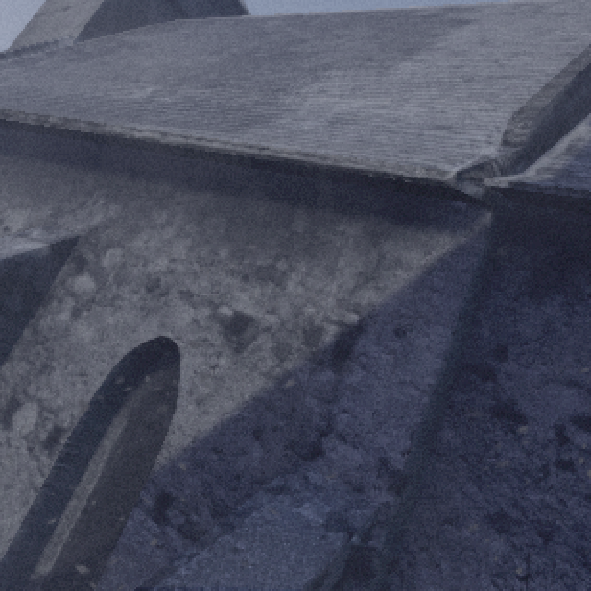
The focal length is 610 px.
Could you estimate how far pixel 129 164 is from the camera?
6.96m

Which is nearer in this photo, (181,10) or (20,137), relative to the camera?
(20,137)

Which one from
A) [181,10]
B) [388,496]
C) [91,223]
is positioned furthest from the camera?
[181,10]

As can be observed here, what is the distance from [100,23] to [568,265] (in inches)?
570

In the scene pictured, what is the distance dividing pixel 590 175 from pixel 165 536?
4118 mm

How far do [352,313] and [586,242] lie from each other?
70.3 inches

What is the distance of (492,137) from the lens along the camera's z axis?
4980 mm

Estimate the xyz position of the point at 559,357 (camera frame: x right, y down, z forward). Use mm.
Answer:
(1776, 387, 4190)

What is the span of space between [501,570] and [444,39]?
7.13 m

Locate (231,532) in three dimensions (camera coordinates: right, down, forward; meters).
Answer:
(-0.36, 1.32, 3.94)

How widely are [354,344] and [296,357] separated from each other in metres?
0.48

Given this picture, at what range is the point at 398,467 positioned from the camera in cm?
415

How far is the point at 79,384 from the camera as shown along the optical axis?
5.92 meters

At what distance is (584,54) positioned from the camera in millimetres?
6061

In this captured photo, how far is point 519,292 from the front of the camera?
14.7ft

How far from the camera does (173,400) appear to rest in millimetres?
5749

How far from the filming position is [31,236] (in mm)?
6848

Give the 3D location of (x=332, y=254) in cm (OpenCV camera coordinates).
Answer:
(31, -37, 502)

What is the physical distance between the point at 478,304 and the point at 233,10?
52.9 ft

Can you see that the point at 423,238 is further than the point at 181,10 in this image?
No

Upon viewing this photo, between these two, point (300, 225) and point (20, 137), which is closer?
point (300, 225)

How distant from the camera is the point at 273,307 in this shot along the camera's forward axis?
5129 millimetres

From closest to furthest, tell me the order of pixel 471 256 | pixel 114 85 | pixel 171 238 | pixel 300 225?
pixel 471 256
pixel 300 225
pixel 171 238
pixel 114 85
